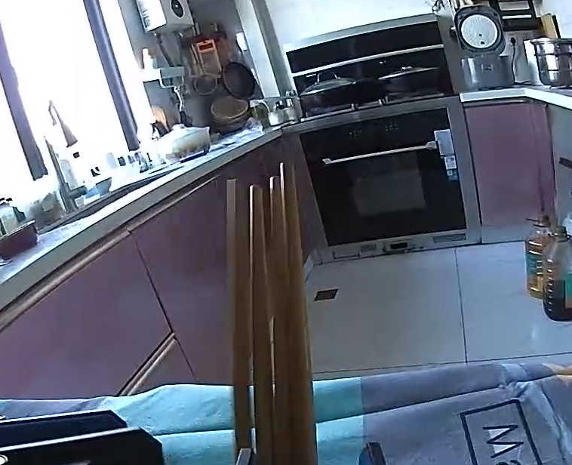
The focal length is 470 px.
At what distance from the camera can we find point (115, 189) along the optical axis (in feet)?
5.650

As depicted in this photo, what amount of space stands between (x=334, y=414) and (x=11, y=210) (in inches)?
58.17

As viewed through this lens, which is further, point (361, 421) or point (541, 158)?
point (541, 158)

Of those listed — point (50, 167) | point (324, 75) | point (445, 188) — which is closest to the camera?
point (50, 167)

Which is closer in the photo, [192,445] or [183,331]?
[192,445]

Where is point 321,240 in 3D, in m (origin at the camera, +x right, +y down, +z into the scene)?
(0.191, 0.042, 2.537)

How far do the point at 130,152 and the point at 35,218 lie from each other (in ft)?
3.054

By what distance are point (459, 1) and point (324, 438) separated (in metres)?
2.678

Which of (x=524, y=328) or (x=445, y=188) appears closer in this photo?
(x=524, y=328)

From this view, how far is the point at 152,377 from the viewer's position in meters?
1.090

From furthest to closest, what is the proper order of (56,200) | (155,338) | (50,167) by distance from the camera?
(50,167)
(56,200)
(155,338)

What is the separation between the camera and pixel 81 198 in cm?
163.8

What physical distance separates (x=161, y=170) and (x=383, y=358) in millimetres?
1169

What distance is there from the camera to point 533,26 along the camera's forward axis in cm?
220.9

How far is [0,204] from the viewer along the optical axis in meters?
1.360

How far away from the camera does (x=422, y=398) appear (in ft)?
0.917

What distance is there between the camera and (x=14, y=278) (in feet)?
2.546

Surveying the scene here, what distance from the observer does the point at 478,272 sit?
6.602ft

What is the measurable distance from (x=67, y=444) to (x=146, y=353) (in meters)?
1.069

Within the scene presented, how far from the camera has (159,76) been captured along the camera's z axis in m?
2.296

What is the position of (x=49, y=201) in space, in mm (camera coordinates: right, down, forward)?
(-820, -150, 1480)

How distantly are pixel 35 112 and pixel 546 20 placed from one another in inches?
100.73

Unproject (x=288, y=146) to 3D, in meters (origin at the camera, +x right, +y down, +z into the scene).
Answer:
(0.011, -0.452, 2.406)
